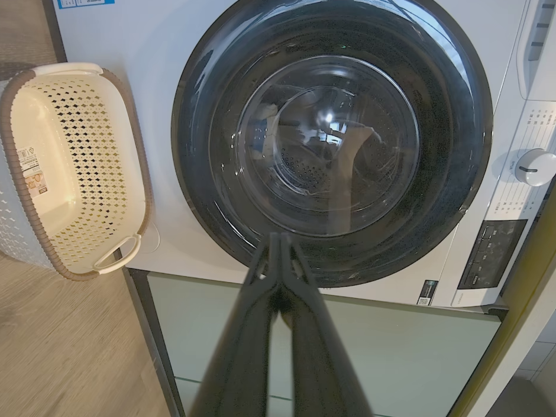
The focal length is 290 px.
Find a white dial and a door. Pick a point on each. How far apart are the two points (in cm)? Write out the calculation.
White dial: pixel (537, 167), depth ≈ 40.4 cm
Door: pixel (453, 113), depth ≈ 38.0 cm
Offset in the image plane ≈ 15.6 cm
Depth offset = 40.4 − 38.0 = 2.4 cm
Straight-line distance = √(offset in the image plane² + depth offset²) = √(15.6² + 2.4²) = 15.8 cm
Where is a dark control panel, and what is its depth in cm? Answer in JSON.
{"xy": [493, 252], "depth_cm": 48.0}
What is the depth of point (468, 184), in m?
0.405
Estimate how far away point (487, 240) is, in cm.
47.2
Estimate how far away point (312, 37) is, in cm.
39.2
